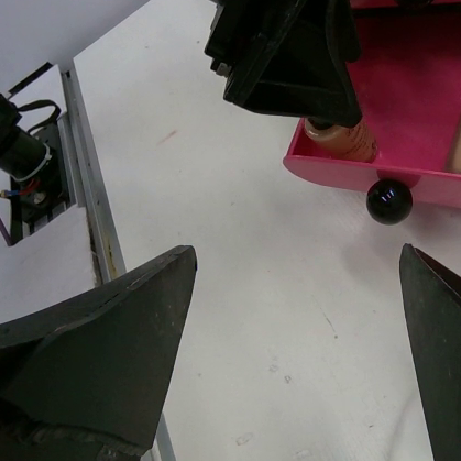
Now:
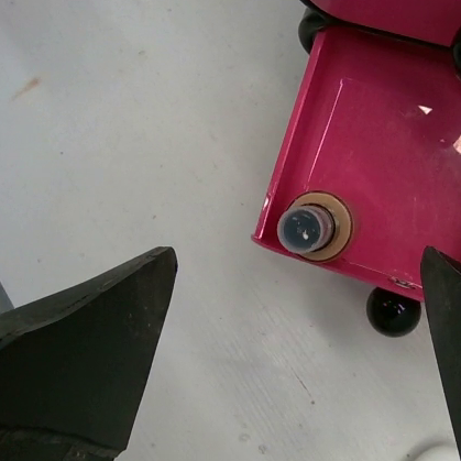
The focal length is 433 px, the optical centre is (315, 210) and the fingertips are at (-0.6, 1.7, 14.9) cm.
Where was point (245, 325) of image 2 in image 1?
[286, 274]
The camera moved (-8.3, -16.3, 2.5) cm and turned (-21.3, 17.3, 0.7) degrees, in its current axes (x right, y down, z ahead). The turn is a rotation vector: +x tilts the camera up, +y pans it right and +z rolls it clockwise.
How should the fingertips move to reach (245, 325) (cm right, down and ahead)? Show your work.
Match in image 1: (286, 274)
Lens distortion: small
Without the rotation = (286, 274) rotated by (21.3, -17.3, -0.7) degrees = (144, 110)
Shift in y = 110 − 325 = -215 px
Pixels from centre = 110 − 210 = -100 px
Depth = (focal length × move down − pixels from centre × move ahead) ÷ shift = (433 × (-16.3) − (-100) × 2.5) ÷ (-215) = (-7057.9 − (-250)) ÷ (-215) = -6807.9 ÷ (-215) = 31.7 cm
Right of the camera = (x − centre x) × depth ÷ focal length = (245 − 315) × 31.7 ÷ 433 = -5.1 cm
Down from the camera = (y − centre y) × depth ÷ focal length = (325 − 210) × 31.7 ÷ 433 = 8.4 cm
From the fingertips = (right, down, depth) − fingertips = (-5.1, 8.4, 31.7) − (-0.6, 1.7, 14.9) = (-4.5, 6.7, 16.8) cm
Would the fingertips close on that exact spot? no
